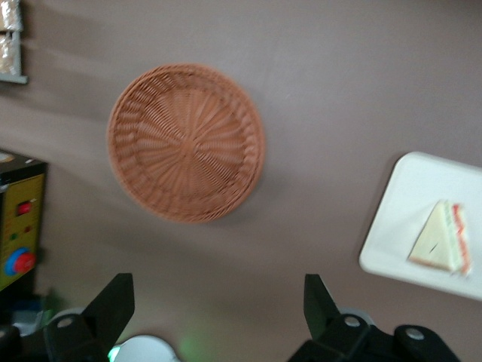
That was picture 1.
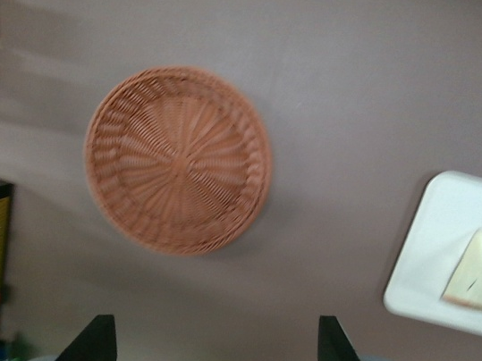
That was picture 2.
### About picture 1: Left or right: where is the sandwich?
right

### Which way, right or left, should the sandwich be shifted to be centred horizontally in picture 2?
left

